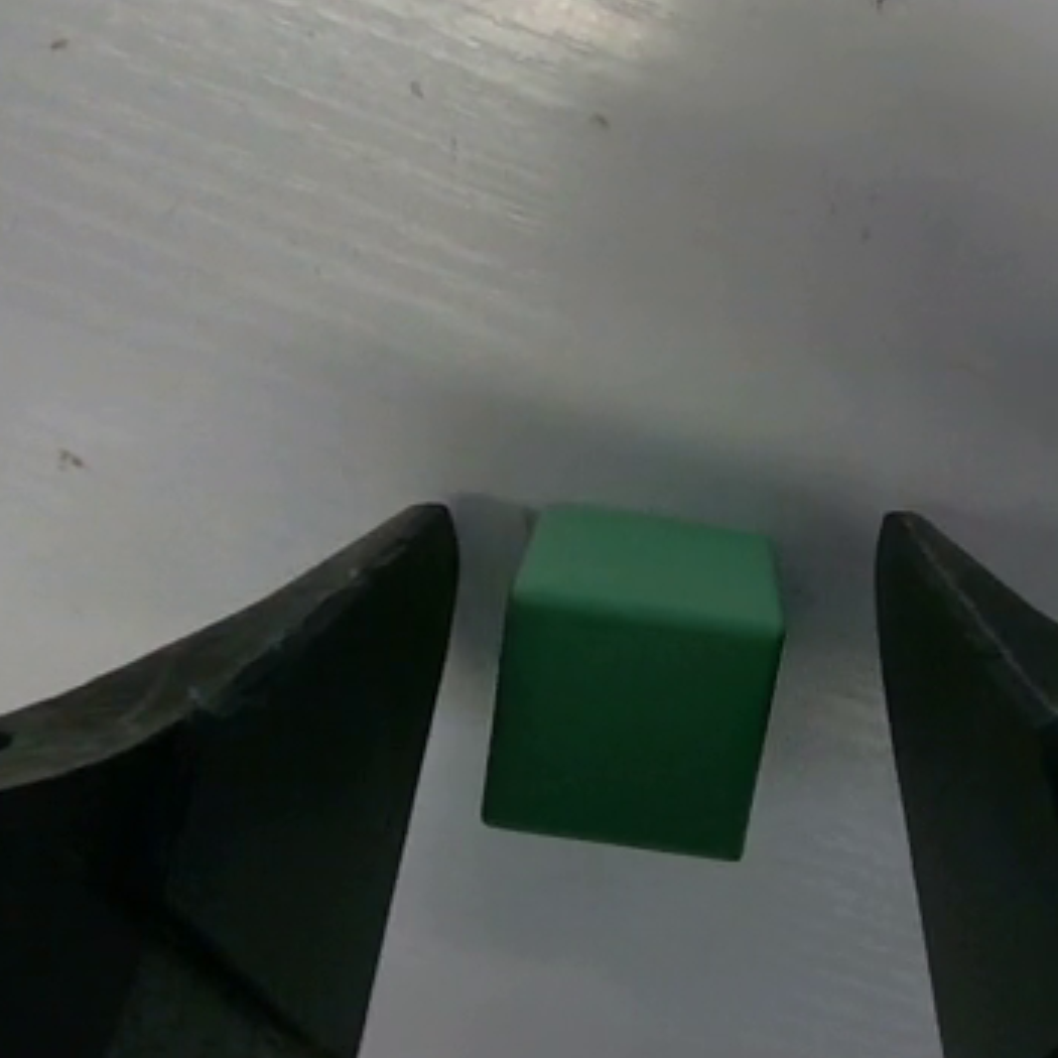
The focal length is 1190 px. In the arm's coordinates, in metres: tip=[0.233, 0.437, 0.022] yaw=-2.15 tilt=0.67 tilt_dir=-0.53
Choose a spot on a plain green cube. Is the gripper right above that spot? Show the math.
Plain green cube: at (642, 621)
Where the gripper would land: (660, 539)
Offset right in the picture: about 0.001 m
Offset up in the picture: about -0.001 m
Picture right, in the arm's axes = (cos(yaw), sin(yaw)) = (cos(-2.15), sin(-2.15)) = (-0.547, -0.837)
Picture up, in the arm's axes = (-sin(yaw), cos(yaw)) = (0.837, -0.547)
Move = offset right * picture right + offset up * picture up = 0.001 * (-0.547, -0.837) + (-0.001) * (0.837, -0.547) = (-0.001, 0.000) m
Goal = tip + move = (0.233, 0.437) + (-0.001, 0.000) = (0.232, 0.437) m
Length of the move = sqrt((-0.001)^2 + 0.000^2) = 0.001 m
Lined up (within 0.02 m)? 0.001 < 0.02, so yes
